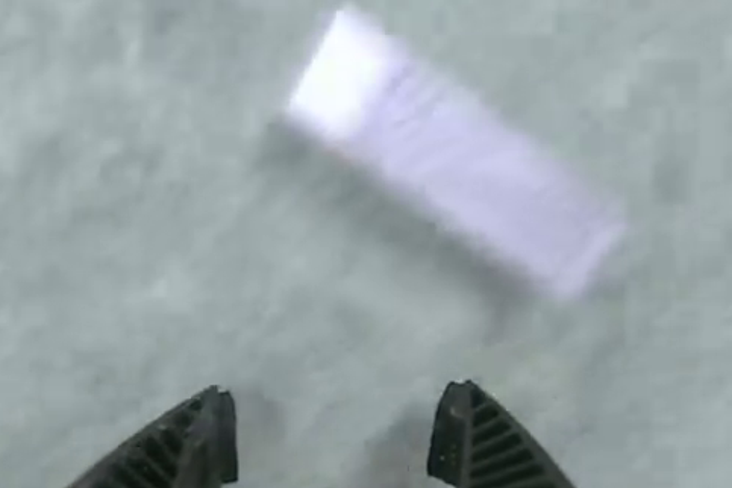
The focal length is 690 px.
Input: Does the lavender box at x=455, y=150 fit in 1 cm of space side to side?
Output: No.
